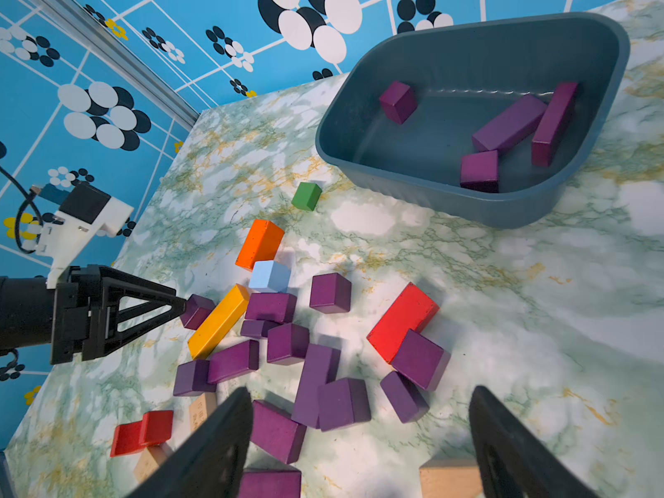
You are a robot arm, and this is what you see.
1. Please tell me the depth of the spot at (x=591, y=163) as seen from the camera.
21.0 centimeters from the camera.
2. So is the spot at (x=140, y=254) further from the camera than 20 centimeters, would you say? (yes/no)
yes
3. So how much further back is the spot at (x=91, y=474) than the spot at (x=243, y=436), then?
Close to 28.6 centimeters.
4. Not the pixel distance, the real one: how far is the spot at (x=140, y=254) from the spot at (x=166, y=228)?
approx 6.9 centimeters
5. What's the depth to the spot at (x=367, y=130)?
Close to 34.6 centimeters.
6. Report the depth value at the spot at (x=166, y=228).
It's roughly 53.3 centimeters from the lens.
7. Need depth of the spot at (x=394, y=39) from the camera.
The spot at (x=394, y=39) sits about 29.7 centimeters away.
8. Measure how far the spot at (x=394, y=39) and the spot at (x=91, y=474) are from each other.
My estimate is 60.3 centimeters.
